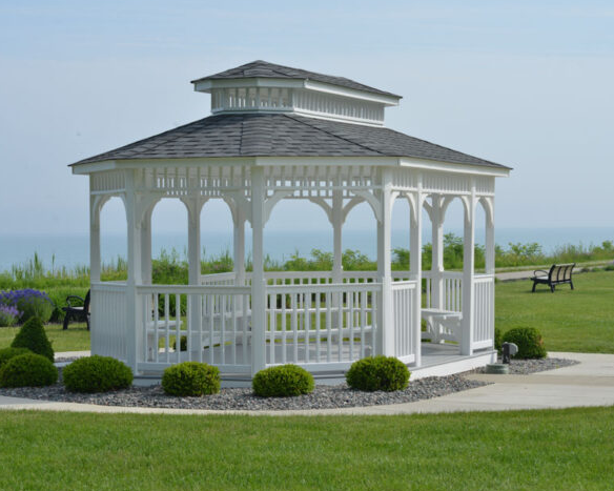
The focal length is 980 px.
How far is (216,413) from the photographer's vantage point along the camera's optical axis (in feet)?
32.0

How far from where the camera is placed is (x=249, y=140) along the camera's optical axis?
1179cm

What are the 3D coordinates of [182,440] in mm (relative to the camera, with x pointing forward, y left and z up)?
(8336, 1058, -1651)

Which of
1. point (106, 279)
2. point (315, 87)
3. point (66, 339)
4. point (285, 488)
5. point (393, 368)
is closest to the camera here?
point (285, 488)

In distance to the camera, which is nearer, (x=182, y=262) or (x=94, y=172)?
(x=94, y=172)

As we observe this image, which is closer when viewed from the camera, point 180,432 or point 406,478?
point 406,478

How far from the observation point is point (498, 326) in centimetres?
1957

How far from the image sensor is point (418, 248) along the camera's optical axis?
12916 millimetres

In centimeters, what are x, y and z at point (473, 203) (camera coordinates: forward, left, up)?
(1376, -234, 59)

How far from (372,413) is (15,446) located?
344 cm

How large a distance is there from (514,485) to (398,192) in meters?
5.83

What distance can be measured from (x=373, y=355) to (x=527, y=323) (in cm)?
930

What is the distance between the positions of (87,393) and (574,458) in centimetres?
569

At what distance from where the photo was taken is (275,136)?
1203 cm

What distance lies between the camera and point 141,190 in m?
12.0

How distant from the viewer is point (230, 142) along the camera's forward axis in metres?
11.8

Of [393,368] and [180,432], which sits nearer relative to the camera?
[180,432]

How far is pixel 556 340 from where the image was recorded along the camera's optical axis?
58.0 ft

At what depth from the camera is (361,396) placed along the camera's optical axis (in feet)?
35.1

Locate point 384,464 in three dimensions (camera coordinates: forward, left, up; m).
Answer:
(7.52, -0.59, -1.67)

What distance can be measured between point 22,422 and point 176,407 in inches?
67.6

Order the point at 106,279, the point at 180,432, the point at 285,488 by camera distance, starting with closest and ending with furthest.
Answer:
1. the point at 285,488
2. the point at 180,432
3. the point at 106,279

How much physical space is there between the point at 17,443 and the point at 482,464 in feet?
12.9
